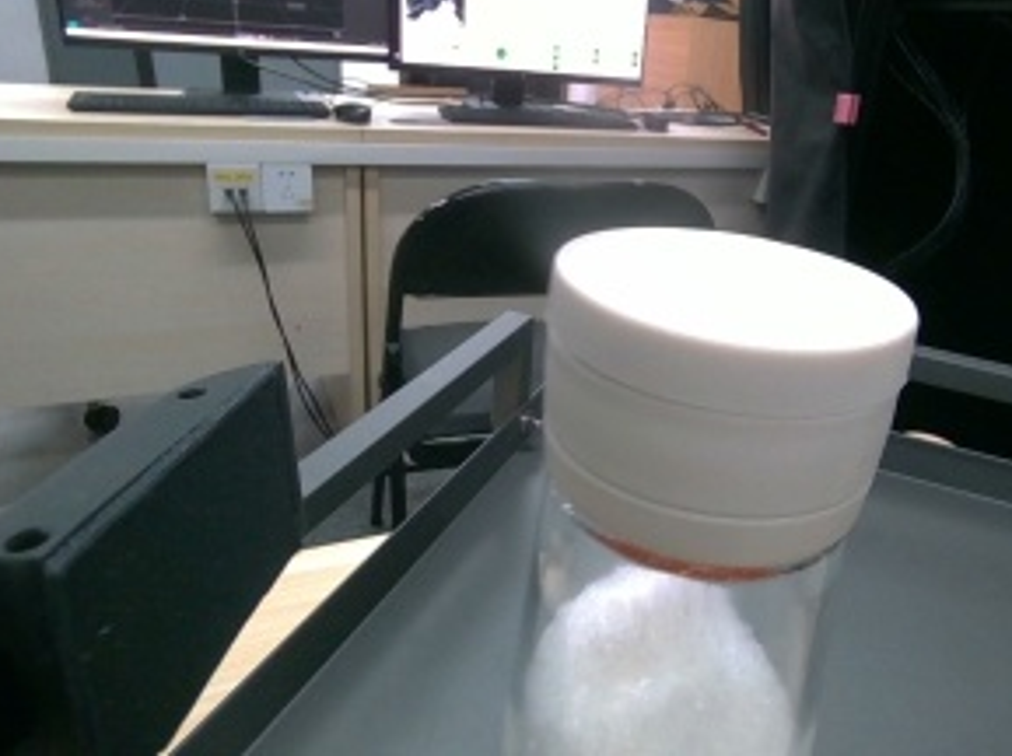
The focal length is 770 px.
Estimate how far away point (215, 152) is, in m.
1.26
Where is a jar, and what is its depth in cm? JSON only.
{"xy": [730, 341], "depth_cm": 10.1}
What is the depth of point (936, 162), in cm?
143.9
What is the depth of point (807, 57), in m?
1.42
